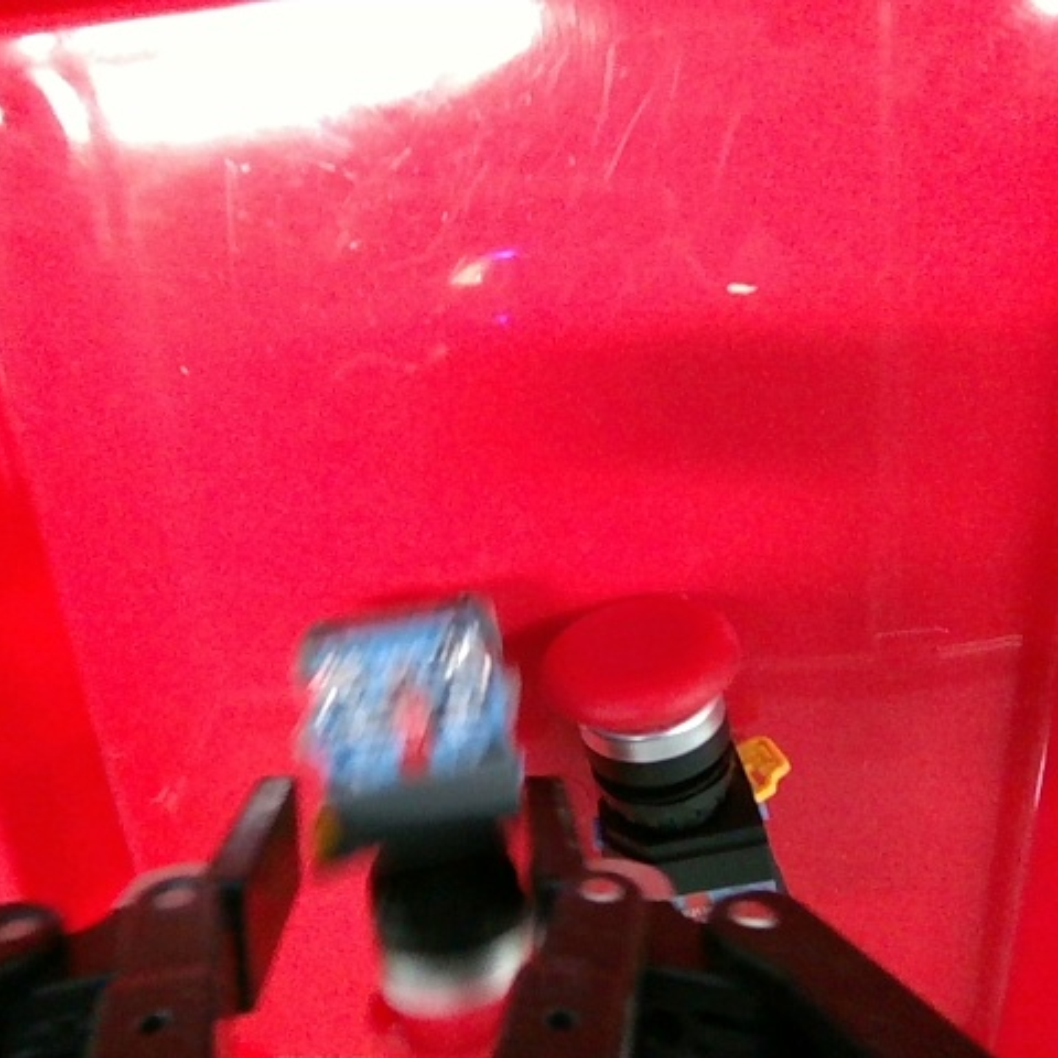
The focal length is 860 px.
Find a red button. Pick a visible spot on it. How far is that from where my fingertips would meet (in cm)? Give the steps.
Where the fingertips would meet: pixel (411, 861), depth ≈ 16.4 cm
Red button: pixel (642, 662), depth ≈ 17.5 cm
Ahead = object depth - fingertip depth = 17.5 - 16.4 = 1.1 cm
Right of the fingertips ≈ 4.6 cm
Down from the fingertips ≈ -3.7 cm
Total distance = √(ahead² + right² + down²) = √(1.1² + 4.6² + (-3.7)²) = 6.0 cm
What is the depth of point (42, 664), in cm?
19.6
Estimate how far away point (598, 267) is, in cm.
16.4
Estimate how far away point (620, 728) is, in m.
0.17
